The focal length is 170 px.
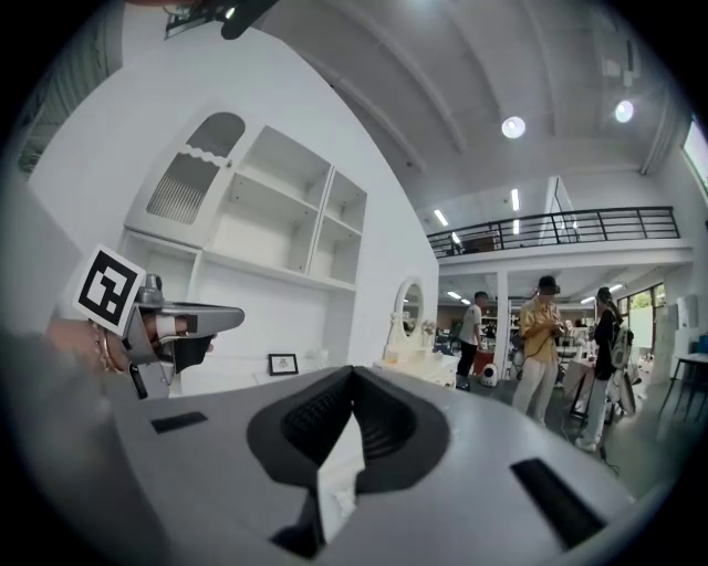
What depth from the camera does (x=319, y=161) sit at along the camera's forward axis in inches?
29.81

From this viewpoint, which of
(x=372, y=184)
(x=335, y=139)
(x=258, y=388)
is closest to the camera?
(x=258, y=388)

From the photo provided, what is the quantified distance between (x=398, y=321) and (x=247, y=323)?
1.22m

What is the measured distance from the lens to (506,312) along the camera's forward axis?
9.200 ft

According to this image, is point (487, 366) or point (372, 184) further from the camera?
point (487, 366)

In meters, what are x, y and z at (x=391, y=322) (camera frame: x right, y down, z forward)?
(0.321, 0.354, 1.488)

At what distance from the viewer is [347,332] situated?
846 millimetres

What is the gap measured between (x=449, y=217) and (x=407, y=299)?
4.42 metres

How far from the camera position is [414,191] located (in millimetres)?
5033

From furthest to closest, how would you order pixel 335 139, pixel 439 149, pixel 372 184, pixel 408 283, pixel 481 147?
pixel 439 149 → pixel 481 147 → pixel 408 283 → pixel 372 184 → pixel 335 139

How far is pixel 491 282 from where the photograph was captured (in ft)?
12.58

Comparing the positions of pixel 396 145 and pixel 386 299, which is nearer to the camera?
pixel 386 299

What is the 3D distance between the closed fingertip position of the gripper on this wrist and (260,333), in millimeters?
820

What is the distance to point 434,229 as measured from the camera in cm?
512.6

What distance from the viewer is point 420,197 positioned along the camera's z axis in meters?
4.98

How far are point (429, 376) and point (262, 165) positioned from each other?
1.71 metres

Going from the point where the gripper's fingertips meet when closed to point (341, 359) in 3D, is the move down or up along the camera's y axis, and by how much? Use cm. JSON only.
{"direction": "down", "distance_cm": 35.2}

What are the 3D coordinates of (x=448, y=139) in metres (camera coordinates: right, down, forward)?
(2.656, -4.138, 3.529)

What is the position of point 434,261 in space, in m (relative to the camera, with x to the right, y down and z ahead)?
(1.159, -0.330, 2.328)

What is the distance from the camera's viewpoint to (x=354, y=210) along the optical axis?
1.01 meters

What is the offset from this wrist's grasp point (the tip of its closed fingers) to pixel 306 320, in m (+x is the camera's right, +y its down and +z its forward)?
(-0.277, 0.158, 0.826)

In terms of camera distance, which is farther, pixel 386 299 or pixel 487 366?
pixel 487 366

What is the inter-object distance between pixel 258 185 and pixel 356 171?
38.15 inches

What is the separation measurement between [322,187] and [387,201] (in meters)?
0.96

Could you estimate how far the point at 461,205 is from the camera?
431.7cm

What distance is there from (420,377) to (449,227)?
200.87 inches

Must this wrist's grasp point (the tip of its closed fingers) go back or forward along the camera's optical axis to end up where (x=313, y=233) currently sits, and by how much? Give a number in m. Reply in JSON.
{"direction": "forward", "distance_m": 0.599}
